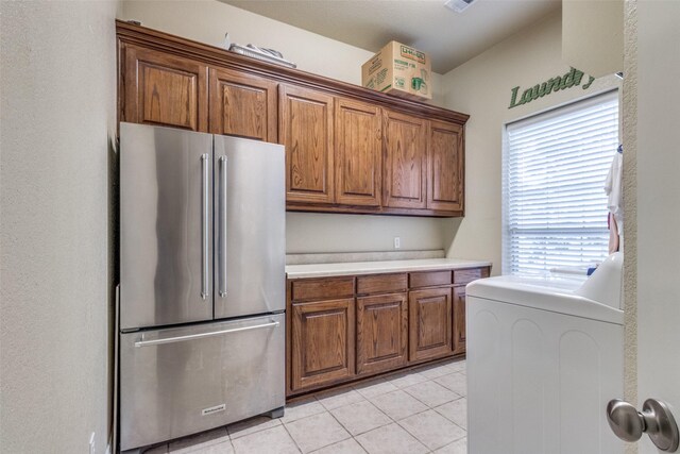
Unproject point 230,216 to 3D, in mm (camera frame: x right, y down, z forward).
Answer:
(-678, -65, 1958)

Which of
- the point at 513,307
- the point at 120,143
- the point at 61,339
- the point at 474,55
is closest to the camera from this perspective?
the point at 61,339

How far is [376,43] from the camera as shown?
10.3 ft

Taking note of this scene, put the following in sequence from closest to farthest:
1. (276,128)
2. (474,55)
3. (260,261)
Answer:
(260,261) → (276,128) → (474,55)

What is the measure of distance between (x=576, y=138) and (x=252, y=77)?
8.40 ft

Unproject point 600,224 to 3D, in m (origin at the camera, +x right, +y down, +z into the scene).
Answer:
(1.93, -0.02, 2.35)

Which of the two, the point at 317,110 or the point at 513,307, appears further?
the point at 317,110

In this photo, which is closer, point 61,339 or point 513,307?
point 61,339

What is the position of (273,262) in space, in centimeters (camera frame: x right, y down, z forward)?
(-44, 23, 210)

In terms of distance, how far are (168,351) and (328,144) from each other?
6.08 feet

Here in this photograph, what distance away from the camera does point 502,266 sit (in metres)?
3.06

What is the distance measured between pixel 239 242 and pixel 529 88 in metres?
2.81

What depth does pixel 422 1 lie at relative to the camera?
255cm

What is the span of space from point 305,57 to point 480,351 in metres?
2.82

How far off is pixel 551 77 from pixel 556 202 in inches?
41.7

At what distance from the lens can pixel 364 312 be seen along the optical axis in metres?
2.50

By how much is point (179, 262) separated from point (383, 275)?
1.50m

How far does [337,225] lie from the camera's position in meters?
3.09

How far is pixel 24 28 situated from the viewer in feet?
2.21

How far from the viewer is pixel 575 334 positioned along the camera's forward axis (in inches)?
40.6

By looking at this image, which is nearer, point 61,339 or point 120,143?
point 61,339

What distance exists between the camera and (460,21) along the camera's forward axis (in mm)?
2793

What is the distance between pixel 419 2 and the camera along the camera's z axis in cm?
256
